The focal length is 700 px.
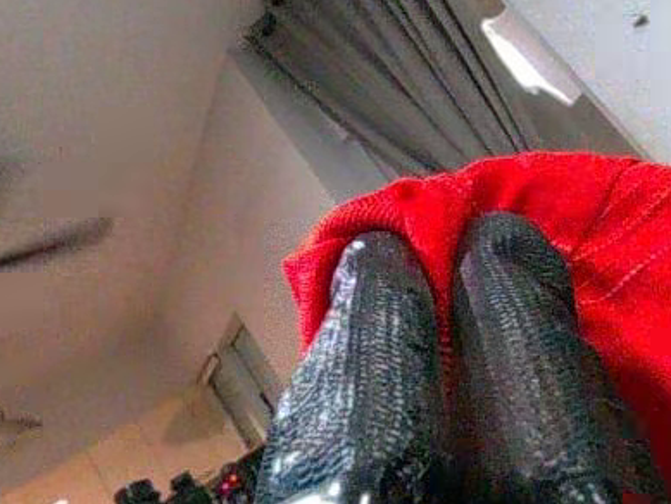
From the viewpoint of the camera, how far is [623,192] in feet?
0.34

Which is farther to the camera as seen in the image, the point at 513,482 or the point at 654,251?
the point at 654,251

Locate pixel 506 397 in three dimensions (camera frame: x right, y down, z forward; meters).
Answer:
(0.016, 0.013, 0.063)

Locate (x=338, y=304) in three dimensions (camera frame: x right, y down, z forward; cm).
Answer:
(0.0, 0.6, 7.5)

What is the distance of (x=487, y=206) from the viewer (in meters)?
0.11

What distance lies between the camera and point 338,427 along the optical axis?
2.39 inches

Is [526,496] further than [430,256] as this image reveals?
No

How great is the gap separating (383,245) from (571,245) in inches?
1.40

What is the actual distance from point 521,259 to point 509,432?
25 mm

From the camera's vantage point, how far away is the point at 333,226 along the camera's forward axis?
0.10 metres

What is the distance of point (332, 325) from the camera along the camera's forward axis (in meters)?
0.07

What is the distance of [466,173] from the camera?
0.11m

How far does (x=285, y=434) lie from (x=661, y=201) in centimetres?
6.9

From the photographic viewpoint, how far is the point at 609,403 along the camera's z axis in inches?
2.50

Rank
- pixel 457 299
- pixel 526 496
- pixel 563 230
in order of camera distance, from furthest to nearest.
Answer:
pixel 563 230, pixel 457 299, pixel 526 496

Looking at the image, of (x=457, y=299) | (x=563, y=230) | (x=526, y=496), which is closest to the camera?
(x=526, y=496)

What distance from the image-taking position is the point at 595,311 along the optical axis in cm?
9.9

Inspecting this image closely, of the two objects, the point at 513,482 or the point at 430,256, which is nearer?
the point at 513,482

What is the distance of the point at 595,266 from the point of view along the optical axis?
0.10 m

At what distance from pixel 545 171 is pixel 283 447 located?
66mm

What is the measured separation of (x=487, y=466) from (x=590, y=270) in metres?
0.05

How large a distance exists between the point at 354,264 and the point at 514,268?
19 millimetres

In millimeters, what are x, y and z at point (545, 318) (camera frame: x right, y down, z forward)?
(21, 7, 70)
